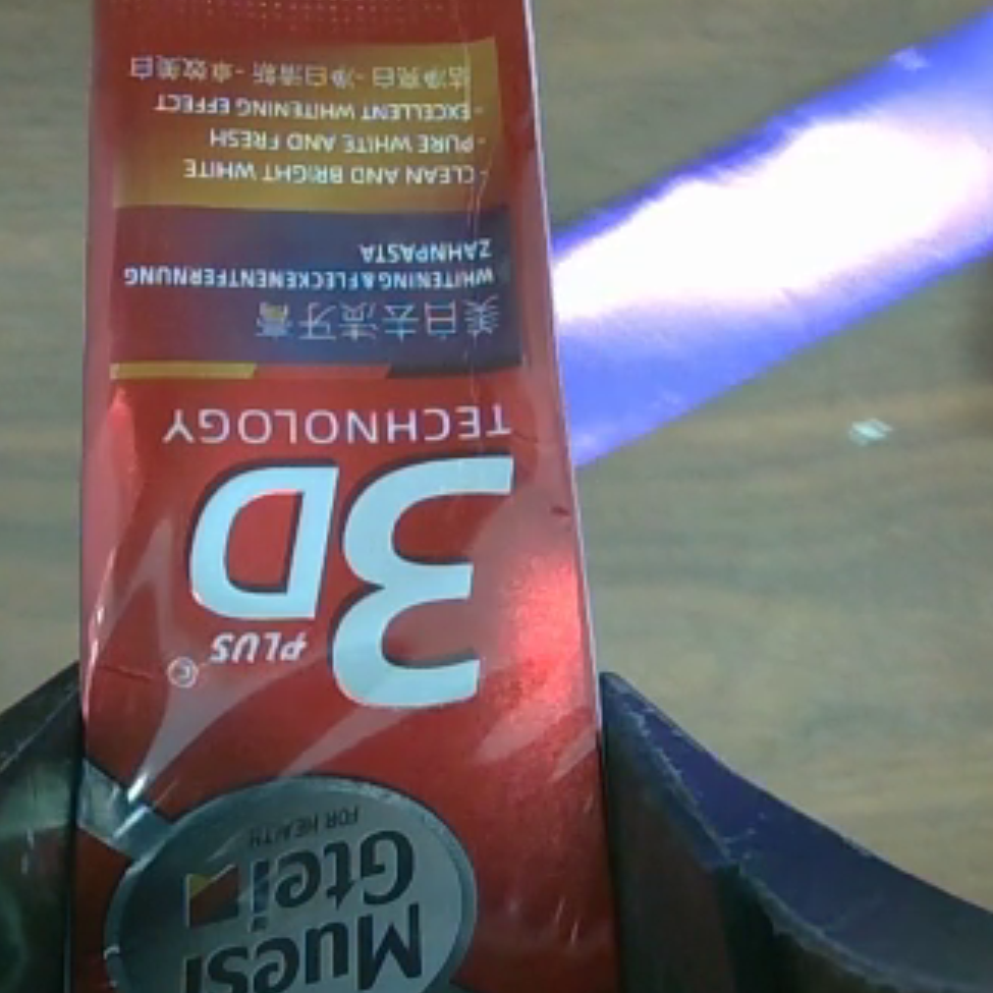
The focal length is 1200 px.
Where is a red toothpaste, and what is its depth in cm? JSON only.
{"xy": [343, 878], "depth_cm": 11.4}
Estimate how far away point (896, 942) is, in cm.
6.8
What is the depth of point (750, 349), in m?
0.221
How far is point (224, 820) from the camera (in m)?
0.115
